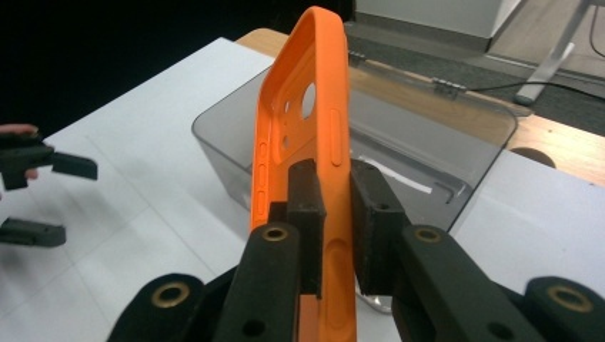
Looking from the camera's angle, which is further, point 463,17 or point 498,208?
point 463,17

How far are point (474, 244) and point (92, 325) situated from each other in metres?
0.352

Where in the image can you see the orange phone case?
[314,116]

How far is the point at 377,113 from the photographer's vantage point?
0.404 m

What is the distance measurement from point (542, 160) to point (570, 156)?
0.030 m

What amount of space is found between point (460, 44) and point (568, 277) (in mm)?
1685

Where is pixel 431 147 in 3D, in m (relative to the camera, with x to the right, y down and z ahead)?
(0.149, -0.026, 0.355)

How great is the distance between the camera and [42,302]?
29.8cm

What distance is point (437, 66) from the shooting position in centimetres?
159.1

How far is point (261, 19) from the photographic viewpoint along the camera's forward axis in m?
1.385

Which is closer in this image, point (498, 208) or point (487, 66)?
point (498, 208)

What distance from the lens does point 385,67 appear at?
307 millimetres

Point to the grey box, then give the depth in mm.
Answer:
(444, 143), 356 mm

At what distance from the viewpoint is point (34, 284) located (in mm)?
312

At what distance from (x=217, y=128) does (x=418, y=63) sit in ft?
5.199

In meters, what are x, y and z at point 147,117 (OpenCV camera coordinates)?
(-0.233, -0.080, 0.468)

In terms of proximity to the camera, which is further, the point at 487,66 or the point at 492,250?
the point at 487,66

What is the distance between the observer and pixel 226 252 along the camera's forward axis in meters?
0.307

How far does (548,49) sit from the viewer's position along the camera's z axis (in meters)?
1.517
